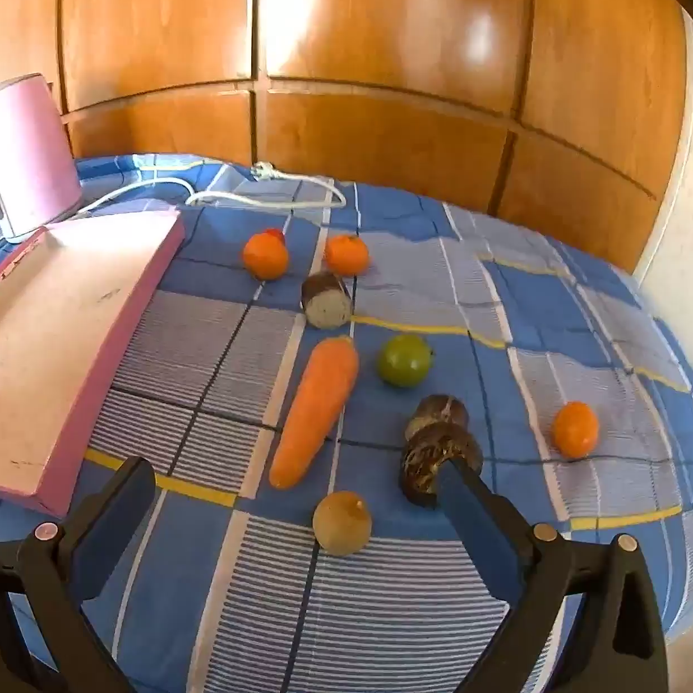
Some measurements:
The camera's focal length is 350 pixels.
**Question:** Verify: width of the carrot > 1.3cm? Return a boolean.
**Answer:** True

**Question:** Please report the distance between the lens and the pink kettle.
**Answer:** About 29.8cm.

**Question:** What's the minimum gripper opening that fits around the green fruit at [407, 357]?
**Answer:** About 3.0cm.

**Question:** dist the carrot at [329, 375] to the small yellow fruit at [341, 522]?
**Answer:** About 7.8cm.

